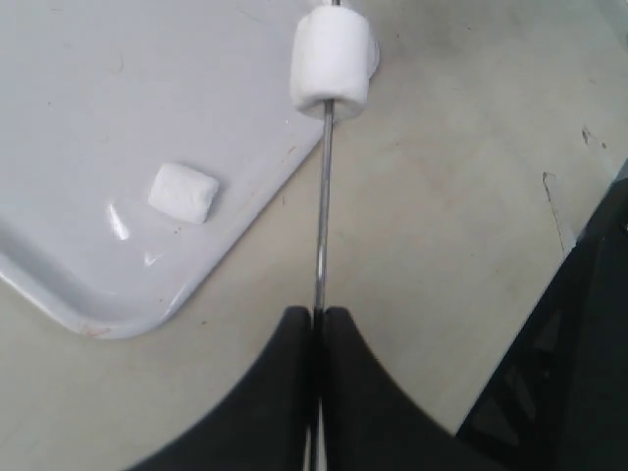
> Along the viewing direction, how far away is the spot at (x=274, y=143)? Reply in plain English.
In this image, the depth of the spot at (x=274, y=143) is roughly 0.263 m.
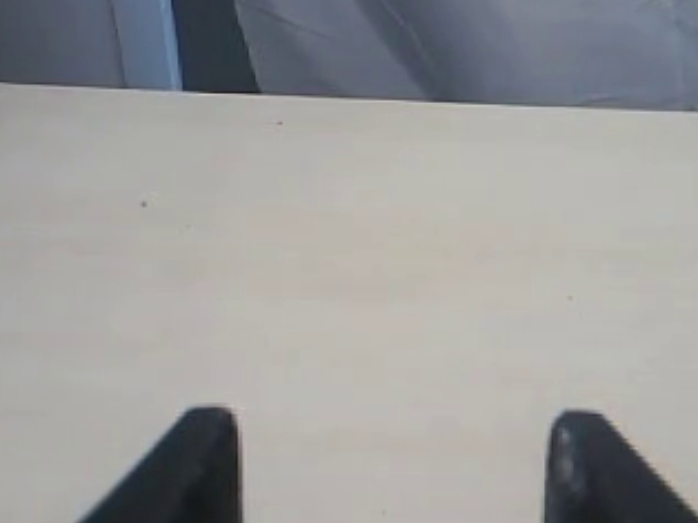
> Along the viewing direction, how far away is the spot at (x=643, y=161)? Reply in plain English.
In this image, the depth of the spot at (x=643, y=161) is roughly 0.604 m.
